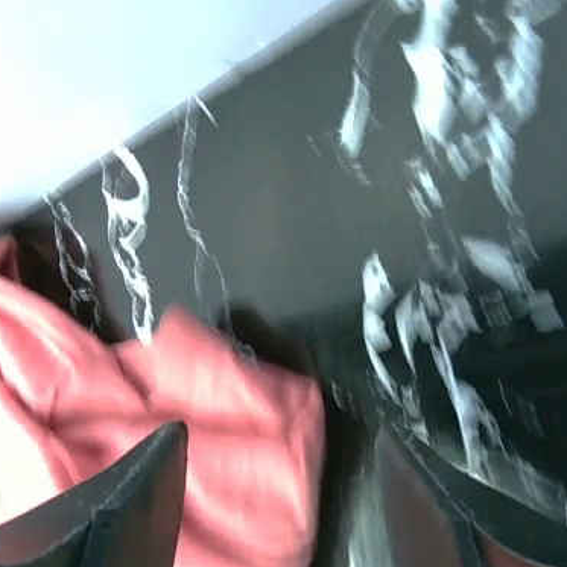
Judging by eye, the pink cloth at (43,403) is 246 mm from the camera.
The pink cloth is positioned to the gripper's left.
